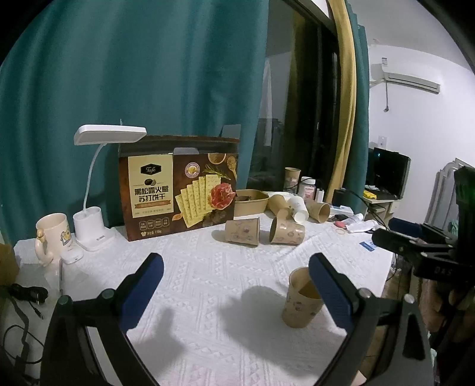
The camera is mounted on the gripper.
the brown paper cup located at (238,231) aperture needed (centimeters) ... 6
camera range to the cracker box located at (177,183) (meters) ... 0.44
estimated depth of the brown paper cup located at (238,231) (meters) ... 0.44
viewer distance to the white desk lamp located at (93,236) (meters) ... 0.36
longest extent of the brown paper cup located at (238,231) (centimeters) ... 8
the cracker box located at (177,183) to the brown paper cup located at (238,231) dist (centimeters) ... 19
